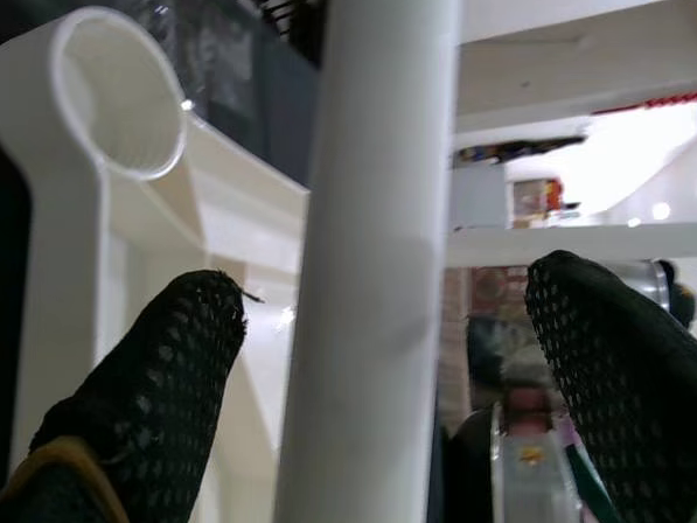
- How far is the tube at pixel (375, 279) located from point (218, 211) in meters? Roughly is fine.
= 0.18
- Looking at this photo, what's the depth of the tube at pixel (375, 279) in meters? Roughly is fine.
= 0.08
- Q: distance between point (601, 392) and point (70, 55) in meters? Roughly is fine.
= 0.18
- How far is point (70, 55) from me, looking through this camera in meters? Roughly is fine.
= 0.16
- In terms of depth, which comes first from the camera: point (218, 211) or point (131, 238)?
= point (131, 238)
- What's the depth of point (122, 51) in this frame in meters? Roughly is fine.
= 0.17
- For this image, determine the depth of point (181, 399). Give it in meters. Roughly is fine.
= 0.07
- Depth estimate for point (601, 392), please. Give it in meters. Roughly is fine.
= 0.07
